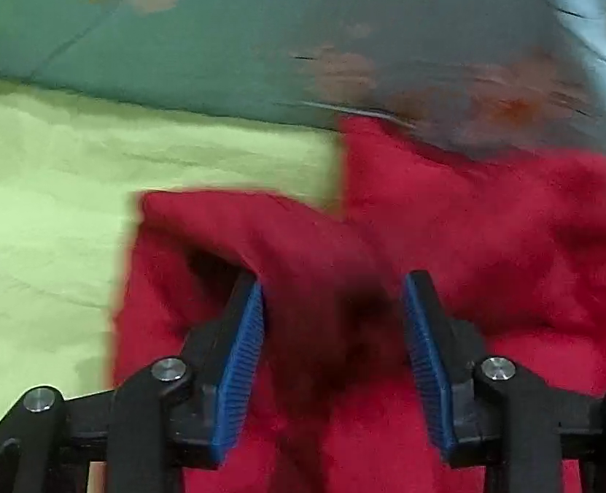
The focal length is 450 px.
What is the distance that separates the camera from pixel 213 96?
0.979ft

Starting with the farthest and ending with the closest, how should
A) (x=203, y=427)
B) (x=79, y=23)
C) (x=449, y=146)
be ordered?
(x=449, y=146)
(x=79, y=23)
(x=203, y=427)

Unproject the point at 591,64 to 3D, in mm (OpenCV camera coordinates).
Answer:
(221, -131, 273)

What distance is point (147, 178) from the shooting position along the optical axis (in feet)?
0.939

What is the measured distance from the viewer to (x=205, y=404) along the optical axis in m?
0.080

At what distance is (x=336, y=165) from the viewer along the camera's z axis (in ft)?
1.039

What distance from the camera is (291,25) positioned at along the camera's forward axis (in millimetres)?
262

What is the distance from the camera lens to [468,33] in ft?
0.874

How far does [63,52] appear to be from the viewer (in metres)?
0.265

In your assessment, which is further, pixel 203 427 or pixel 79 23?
pixel 79 23

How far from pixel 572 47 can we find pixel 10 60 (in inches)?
16.52

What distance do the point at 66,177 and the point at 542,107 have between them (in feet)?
1.169

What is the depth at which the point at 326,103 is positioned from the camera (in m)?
0.309

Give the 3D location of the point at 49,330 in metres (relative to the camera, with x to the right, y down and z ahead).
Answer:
(-0.137, 0.050, 0.216)

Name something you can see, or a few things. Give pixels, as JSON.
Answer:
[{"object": "red padded jacket", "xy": [504, 230]}]

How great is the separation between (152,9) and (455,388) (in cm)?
27.2

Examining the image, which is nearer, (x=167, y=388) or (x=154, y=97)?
(x=167, y=388)

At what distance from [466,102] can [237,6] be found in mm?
182
